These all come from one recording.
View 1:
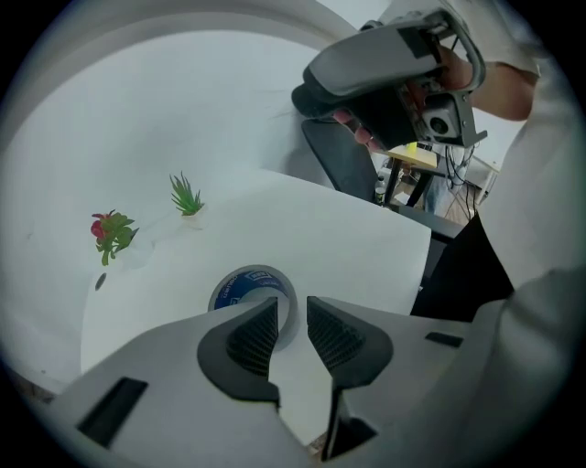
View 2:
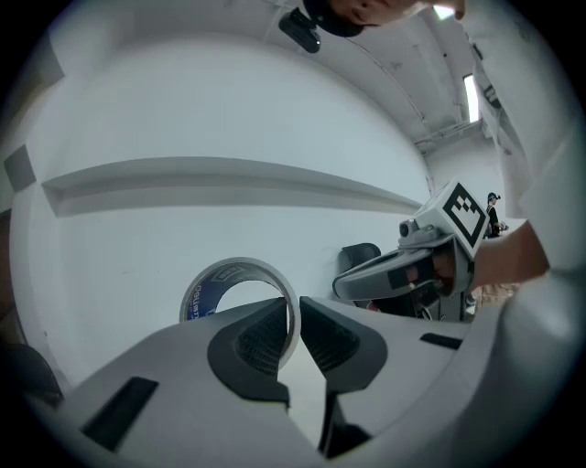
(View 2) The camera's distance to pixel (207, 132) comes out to 16.7 inches.
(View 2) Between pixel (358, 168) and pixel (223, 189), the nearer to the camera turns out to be pixel (223, 189).
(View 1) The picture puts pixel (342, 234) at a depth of 9.0 inches.
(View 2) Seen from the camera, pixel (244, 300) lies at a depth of 23.1 inches.
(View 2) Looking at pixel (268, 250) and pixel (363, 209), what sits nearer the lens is pixel (268, 250).
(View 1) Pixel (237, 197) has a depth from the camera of 14.6 inches.
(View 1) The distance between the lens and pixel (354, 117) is 3.5 inches.
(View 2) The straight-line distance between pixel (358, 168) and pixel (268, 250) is 31.0 inches.
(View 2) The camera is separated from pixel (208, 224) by 21.2 inches.
